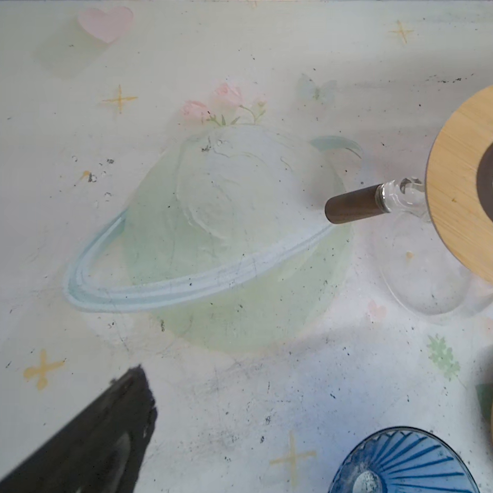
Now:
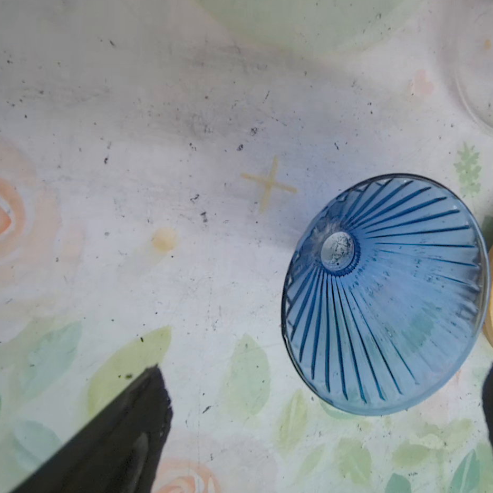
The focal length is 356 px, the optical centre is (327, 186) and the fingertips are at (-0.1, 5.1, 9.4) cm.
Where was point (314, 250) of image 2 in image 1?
[344, 491]
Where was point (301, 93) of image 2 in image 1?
[292, 369]
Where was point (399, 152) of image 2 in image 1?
[382, 372]
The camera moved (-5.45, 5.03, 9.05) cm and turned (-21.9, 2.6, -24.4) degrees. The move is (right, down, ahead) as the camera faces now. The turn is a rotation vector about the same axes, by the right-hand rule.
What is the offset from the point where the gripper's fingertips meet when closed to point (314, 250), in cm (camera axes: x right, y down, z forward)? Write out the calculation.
Same point in image 1: (344, 491)
Lens distortion: small, but non-square pixels can throw off triangulation
Depth ≈ 19.9 cm
Right of the camera ≈ -0.7 cm
Down from the camera ≈ 3.3 cm
Offset = (right, down, depth) - fingertips = (-0.7, 3.3, 19.9) - (-0.1, 5.1, 9.4) = (-0.6, -1.8, 10.5) cm
Between the fingers? no
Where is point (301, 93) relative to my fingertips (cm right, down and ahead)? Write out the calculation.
Same point in image 1: (292, 369)
Lens distortion: small, but non-square pixels can throw off triangulation
Depth ≈ 21.1 cm
Right of the camera ≈ -1.5 cm
Down from the camera ≈ -5.2 cm
Offset = (right, down, depth) - fingertips = (-1.5, -5.2, 21.1) - (-0.1, 5.1, 9.4) = (-1.4, -10.3, 11.7) cm
Between the fingers? no
